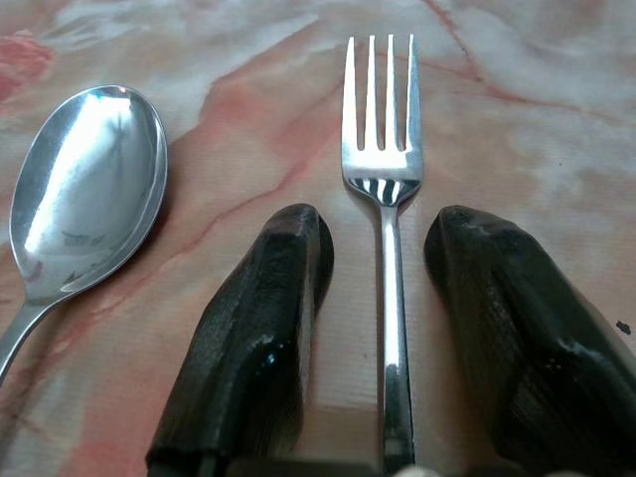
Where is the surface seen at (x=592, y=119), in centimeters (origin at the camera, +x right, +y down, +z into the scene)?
(8.8, -3.7, 12.7)

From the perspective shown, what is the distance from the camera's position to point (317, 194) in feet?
0.398

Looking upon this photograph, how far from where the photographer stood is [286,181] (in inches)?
4.93

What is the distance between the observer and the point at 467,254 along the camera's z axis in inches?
3.06

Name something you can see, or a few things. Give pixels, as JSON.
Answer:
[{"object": "fork", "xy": [384, 168]}]

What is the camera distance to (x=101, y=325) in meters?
0.101

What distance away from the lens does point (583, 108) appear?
0.130m

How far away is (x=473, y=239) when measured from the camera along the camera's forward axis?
7.8 centimetres

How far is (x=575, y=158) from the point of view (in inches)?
4.72

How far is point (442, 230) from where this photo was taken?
3.64 inches
